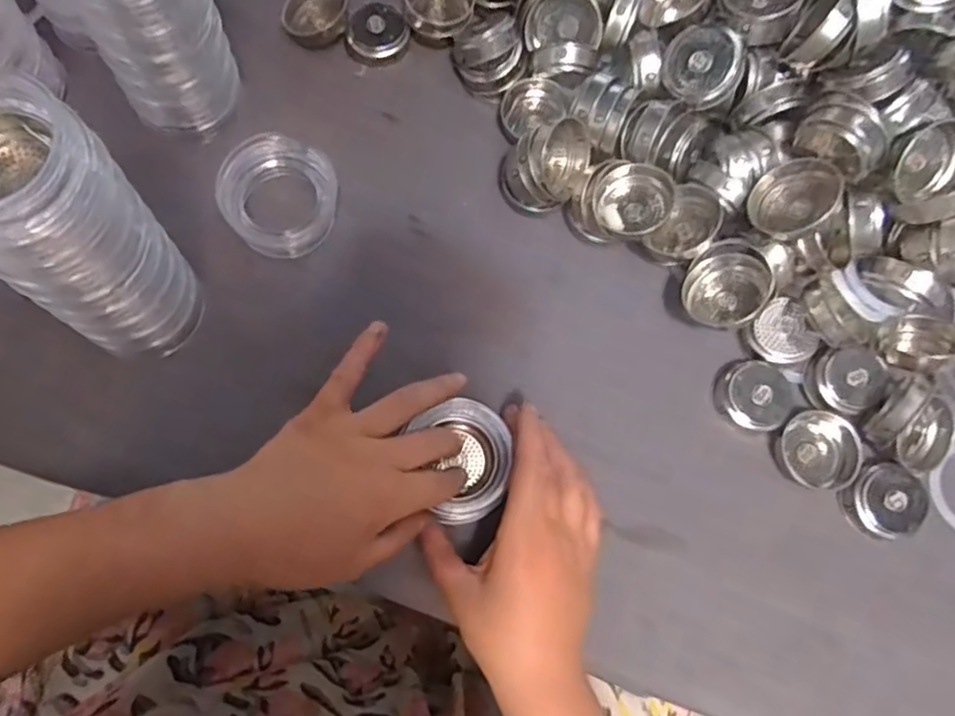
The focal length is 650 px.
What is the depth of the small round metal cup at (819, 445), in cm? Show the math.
Edges: (773, 450), (863, 450)
Physical size ≈ 5.2 cm
Apparent size = 863 - 773 = 90 px
Distance = focal length · physical size / apparent size = 650 · 5.2 / 90 = 37.6 cm
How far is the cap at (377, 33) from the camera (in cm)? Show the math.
Edges: (344, 35), (410, 35)
Physical size ≈ 4.3 cm
Apparent size = 410 - 344 = 66 px
Distance = focal length · physical size / apparent size = 650 · 4.3 / 66 = 42.3 cm
